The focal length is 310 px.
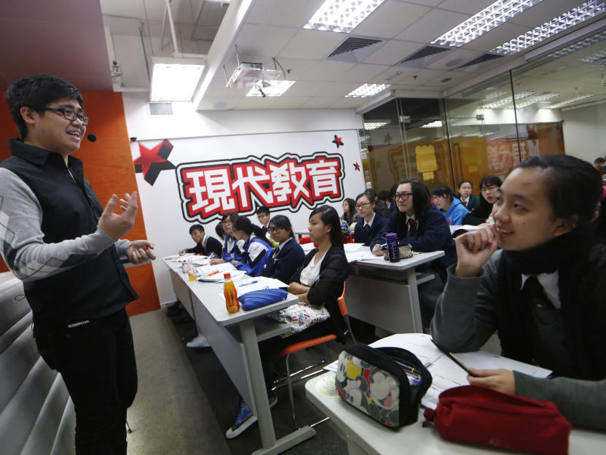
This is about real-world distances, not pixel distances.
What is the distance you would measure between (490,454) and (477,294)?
470 millimetres

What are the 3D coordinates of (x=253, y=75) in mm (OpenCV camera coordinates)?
(-622, -1879, 3877)

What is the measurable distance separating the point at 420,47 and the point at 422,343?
4.53 meters

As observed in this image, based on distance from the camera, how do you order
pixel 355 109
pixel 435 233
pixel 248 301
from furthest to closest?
pixel 355 109 > pixel 435 233 > pixel 248 301

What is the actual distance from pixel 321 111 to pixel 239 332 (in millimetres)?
5655

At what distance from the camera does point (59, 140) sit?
3.60 ft

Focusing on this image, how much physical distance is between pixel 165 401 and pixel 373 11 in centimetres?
412

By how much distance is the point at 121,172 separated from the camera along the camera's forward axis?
4612 millimetres

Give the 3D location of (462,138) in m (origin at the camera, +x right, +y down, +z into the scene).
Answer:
(3.28, -1.83, 6.63)

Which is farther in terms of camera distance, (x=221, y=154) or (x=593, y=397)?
(x=221, y=154)

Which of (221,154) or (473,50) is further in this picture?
(221,154)

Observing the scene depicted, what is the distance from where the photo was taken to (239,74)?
375 cm

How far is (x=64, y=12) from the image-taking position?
2.63 meters

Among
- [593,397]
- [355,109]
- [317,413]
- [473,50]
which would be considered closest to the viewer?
[593,397]

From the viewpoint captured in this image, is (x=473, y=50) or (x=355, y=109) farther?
(x=355, y=109)

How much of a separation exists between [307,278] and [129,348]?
131 cm

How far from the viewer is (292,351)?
184cm

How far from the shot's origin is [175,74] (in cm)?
409

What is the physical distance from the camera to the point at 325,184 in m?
6.65

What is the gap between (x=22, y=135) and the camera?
111 centimetres

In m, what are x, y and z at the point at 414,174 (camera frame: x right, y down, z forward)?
(2.33, -1.11, 6.71)

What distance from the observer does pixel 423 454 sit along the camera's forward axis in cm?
64

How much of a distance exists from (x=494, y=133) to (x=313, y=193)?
3.69 meters
